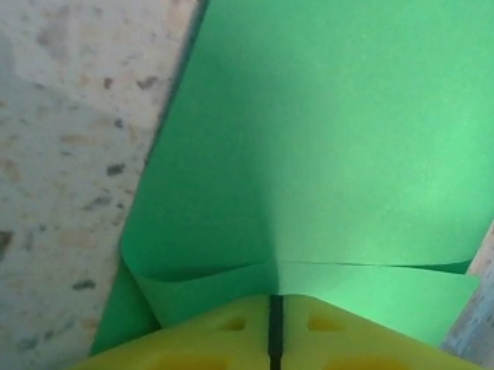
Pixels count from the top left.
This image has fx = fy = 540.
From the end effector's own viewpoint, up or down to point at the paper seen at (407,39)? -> Up
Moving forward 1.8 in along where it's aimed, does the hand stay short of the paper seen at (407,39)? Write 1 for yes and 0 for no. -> 0
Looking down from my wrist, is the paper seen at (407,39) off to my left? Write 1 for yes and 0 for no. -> 0
